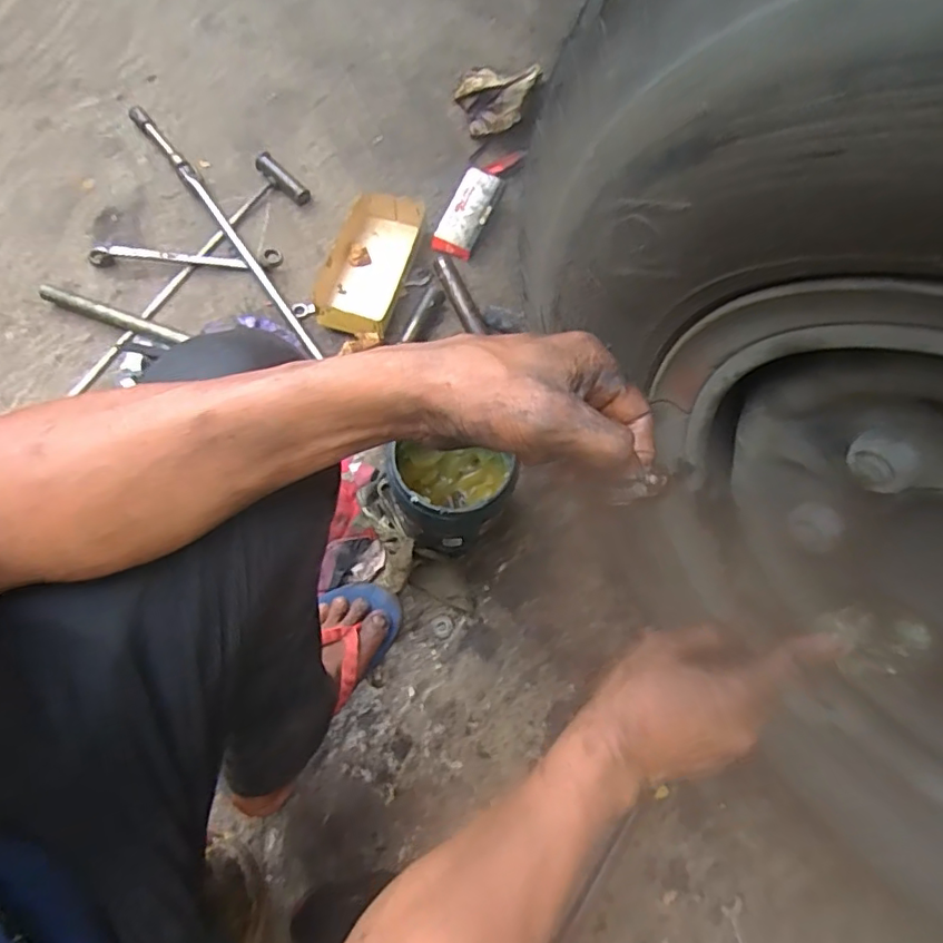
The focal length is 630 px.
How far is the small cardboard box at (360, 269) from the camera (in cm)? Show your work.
Edges: (392, 196), (341, 335)
True size across the line of sight ≈ 20.9 cm
Apparent size = √((392 − 341)² + (335 − 196)²) = 148 px
Depth = focal length × true size ÷ apparent size = 630 × 20.9 ÷ 148 = 89.0 cm
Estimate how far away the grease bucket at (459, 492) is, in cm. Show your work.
Edges: (385, 472), (518, 472)
True size across the line of sight ≈ 15.0 cm
Apparent size = 518 − 385 = 133 px
Depth = focal length × true size ÷ apparent size = 630 × 15.0 ÷ 133 = 71.1 cm
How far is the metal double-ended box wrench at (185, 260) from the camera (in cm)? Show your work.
Edges: (88, 255), (282, 260)
True size across the line of sight ≈ 27.3 cm
Apparent size = √((282 − 88)² + (260 − 255)²) = 194 px
Depth = focal length × true size ÷ apparent size = 630 × 27.3 ÷ 194 = 88.7 cm
